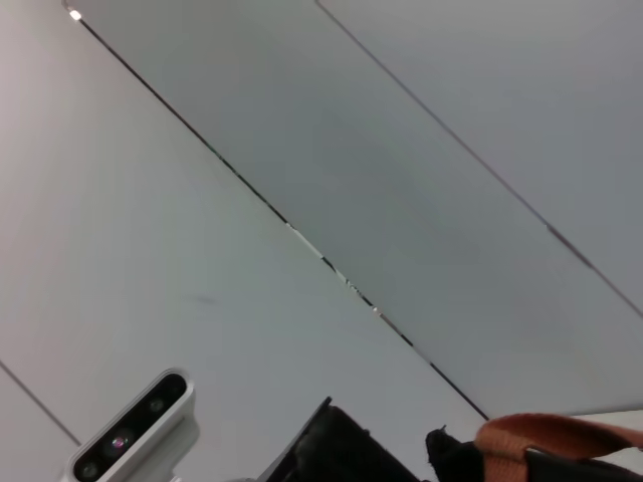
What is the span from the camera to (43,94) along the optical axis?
948mm

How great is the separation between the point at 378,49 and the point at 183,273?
47.2 cm

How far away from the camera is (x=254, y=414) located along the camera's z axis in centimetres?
88.1

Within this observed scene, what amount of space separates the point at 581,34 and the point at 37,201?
765mm

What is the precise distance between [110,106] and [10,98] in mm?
143

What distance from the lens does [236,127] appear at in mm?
904

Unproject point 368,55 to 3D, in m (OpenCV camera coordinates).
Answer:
(0.041, -0.191, 0.623)

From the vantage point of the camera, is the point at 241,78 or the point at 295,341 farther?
the point at 295,341

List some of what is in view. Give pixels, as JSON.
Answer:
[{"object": "orange strap", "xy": [563, 437]}, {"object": "bag", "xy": [342, 453]}]

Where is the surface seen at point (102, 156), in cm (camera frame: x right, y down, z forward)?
(-34.6, -13.3, 94.1)

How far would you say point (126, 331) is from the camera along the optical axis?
0.873 m

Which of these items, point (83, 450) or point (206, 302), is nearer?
point (83, 450)

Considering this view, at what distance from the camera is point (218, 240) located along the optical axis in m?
0.944

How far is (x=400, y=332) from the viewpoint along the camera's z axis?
953mm

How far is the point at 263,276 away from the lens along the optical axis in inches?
37.16

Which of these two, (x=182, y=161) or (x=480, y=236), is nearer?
(x=480, y=236)

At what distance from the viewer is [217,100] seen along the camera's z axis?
89.6 cm

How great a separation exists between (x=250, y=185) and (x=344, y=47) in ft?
1.268
